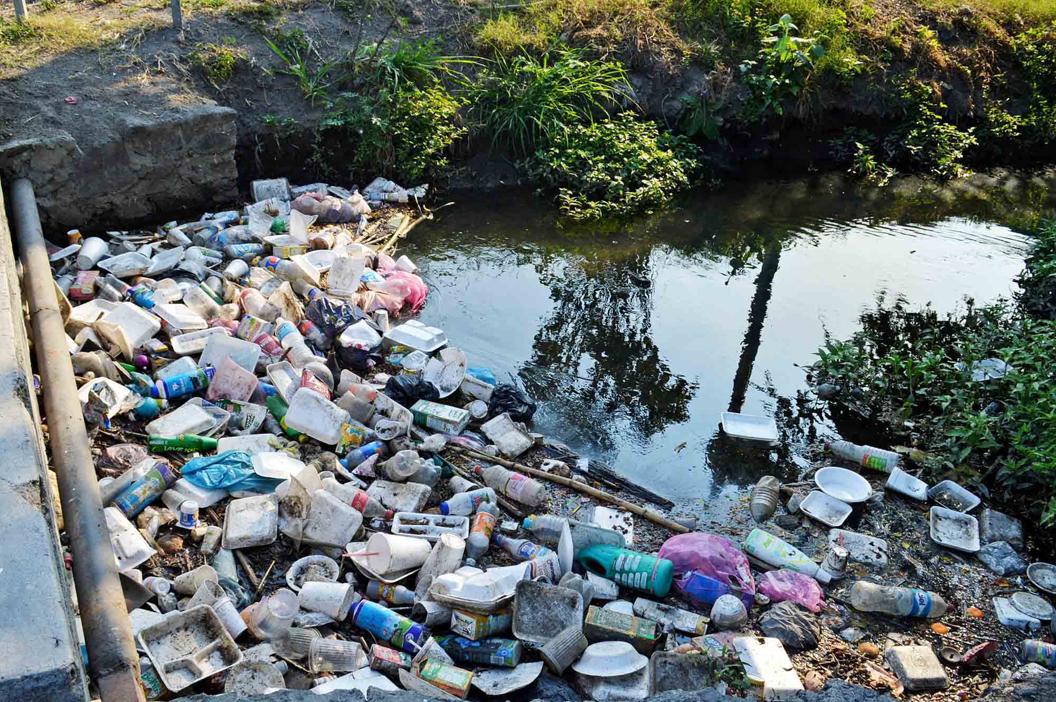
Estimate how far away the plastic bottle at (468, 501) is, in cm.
339.8
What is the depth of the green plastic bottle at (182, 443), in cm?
346.7
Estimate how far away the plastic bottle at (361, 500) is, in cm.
331.1
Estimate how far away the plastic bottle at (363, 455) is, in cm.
364.3
